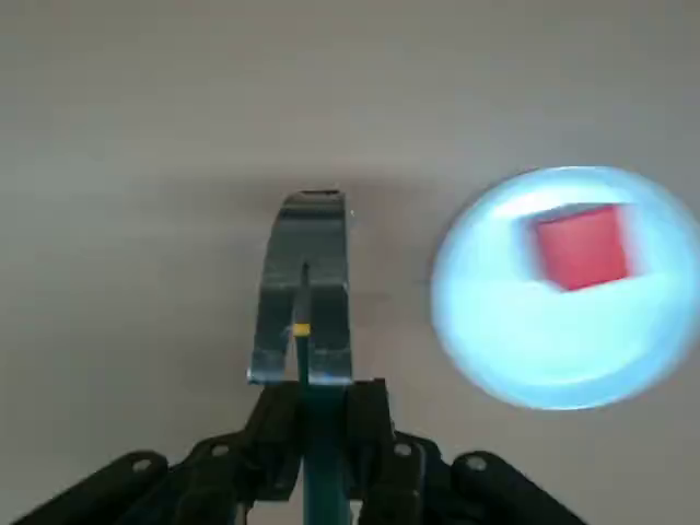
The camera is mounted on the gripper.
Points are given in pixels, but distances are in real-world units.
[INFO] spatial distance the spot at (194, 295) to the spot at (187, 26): 21.0 cm
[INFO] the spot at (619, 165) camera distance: 30.5 cm
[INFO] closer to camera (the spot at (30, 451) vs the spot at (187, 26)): the spot at (187, 26)
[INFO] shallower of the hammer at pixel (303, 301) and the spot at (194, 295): the hammer at pixel (303, 301)
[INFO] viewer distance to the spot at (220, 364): 36.4 cm
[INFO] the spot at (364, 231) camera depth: 33.2 cm
